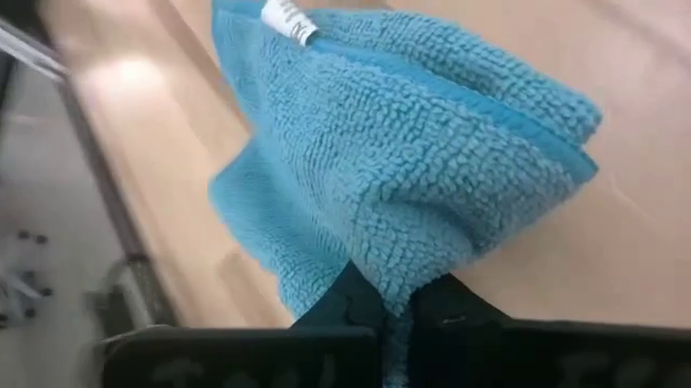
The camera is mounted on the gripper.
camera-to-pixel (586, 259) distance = 4.5 inches
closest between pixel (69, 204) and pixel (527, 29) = Pixel (527, 29)
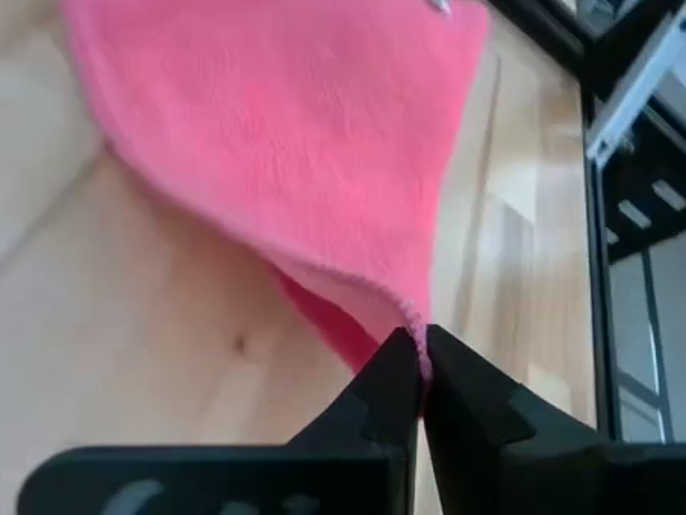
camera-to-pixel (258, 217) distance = 7.9 inches
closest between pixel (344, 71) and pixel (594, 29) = Pixel (344, 71)
